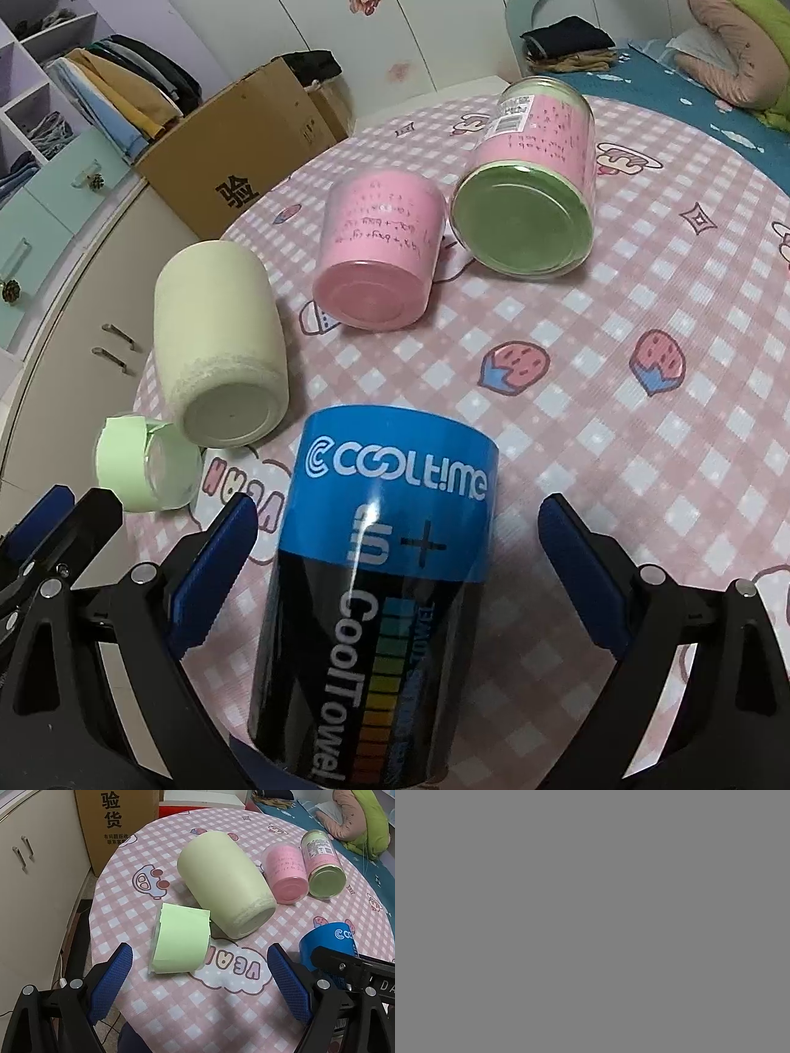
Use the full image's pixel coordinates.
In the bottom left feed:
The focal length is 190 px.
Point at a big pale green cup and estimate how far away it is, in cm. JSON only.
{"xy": [224, 883], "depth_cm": 17.4}
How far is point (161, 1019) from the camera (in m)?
0.138
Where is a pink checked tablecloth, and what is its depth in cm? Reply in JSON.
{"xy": [230, 1018], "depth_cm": 14.4}
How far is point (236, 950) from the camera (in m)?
0.197
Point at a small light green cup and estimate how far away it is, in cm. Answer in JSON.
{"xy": [179, 938], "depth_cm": 13.9}
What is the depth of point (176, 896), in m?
0.239
